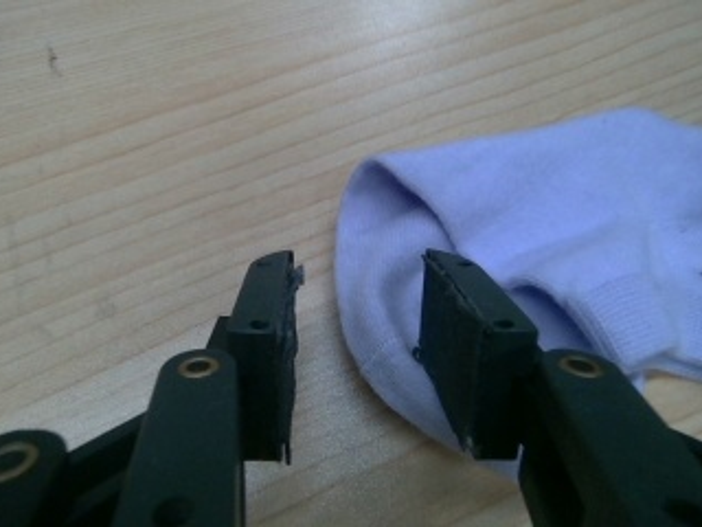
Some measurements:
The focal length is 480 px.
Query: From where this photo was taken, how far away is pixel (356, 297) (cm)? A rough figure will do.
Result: 11 centimeters or so.
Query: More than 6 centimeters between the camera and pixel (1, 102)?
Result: Yes.
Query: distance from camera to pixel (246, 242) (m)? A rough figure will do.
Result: Around 0.13 meters.
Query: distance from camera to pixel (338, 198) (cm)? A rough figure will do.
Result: About 14 centimeters.
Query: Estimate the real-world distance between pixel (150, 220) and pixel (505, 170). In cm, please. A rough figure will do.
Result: Somewhere around 10 centimeters.
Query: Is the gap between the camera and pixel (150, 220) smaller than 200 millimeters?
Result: Yes.
